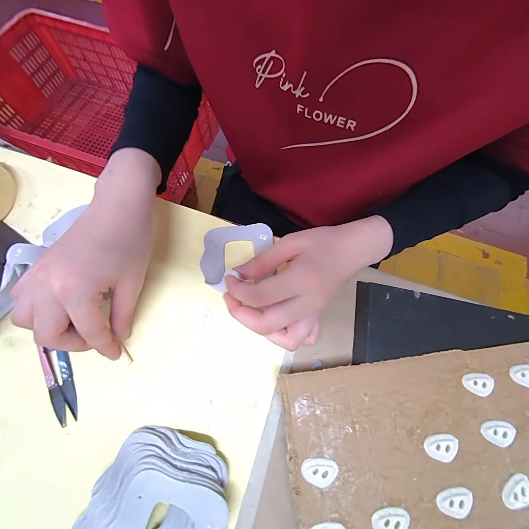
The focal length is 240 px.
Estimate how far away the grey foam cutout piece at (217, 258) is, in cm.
24.4
